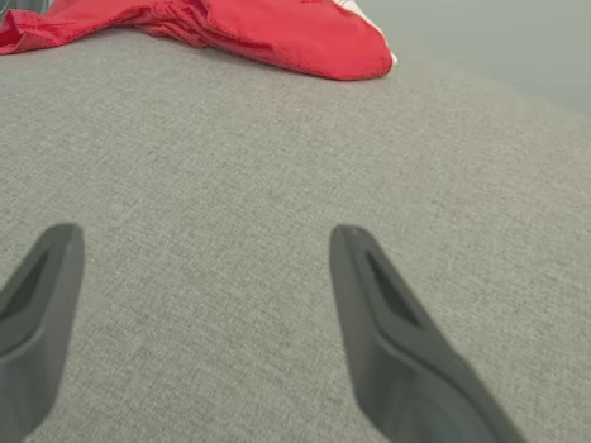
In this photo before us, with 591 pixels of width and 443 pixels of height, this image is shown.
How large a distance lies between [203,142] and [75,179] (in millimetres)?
76

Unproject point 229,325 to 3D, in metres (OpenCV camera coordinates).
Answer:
(-0.025, 0.041, 0.241)

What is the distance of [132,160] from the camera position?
29.6 centimetres

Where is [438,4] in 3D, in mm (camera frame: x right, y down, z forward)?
(183, -282, 837)

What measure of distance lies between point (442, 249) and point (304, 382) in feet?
0.361

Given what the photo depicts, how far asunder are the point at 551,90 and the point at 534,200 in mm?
538

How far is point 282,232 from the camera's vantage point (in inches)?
11.29

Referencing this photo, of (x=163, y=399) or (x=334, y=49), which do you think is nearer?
(x=163, y=399)

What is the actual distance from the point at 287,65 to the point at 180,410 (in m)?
0.271

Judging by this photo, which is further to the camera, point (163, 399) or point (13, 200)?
point (13, 200)

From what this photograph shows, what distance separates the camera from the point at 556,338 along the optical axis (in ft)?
0.936

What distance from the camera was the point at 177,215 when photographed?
0.275 meters

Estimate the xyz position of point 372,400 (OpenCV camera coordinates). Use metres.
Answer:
(0.010, 0.024, 0.084)

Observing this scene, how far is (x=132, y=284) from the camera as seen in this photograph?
0.789ft

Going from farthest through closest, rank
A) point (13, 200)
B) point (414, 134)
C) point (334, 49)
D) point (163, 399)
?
1. point (334, 49)
2. point (414, 134)
3. point (13, 200)
4. point (163, 399)

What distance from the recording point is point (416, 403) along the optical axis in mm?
75

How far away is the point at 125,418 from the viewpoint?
0.209 meters

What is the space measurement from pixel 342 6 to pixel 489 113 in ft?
0.448

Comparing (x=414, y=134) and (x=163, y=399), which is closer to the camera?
(x=163, y=399)

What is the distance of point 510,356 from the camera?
27.0 centimetres

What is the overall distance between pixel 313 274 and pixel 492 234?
0.109m

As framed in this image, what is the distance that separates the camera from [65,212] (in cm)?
25.7

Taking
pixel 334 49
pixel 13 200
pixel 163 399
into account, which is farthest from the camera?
pixel 334 49
